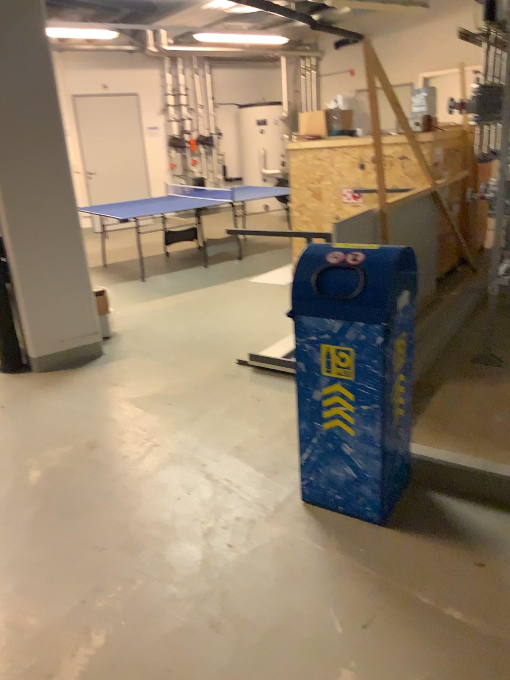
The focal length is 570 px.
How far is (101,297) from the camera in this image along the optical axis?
14.1ft

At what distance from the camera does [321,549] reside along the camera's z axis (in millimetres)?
2146

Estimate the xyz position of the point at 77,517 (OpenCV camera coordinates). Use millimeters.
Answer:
(-756, 793, 2420)

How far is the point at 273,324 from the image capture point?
4539mm

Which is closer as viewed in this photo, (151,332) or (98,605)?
(98,605)

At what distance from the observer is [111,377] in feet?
12.7

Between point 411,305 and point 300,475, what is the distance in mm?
879

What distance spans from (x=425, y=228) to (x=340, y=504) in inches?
106

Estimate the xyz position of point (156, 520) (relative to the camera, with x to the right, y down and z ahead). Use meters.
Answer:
(-0.41, 0.79, 2.38)

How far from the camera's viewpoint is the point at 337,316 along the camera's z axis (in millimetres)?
2035

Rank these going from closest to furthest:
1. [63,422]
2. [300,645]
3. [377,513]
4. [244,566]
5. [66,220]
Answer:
[300,645] < [244,566] < [377,513] < [63,422] < [66,220]

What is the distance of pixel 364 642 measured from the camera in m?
1.75

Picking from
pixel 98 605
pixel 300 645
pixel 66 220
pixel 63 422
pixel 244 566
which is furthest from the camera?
pixel 66 220

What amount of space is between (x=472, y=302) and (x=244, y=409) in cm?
237

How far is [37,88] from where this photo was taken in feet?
11.7

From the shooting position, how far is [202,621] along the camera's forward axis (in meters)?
1.86

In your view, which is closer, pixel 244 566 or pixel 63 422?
pixel 244 566

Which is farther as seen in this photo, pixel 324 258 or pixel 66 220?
pixel 66 220

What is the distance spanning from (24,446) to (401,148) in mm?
3878

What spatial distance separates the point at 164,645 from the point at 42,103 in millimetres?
3202

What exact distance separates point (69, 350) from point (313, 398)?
8.08ft

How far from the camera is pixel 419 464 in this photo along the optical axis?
245 centimetres

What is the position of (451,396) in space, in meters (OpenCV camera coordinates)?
(1.15, 0.37, 3.28)
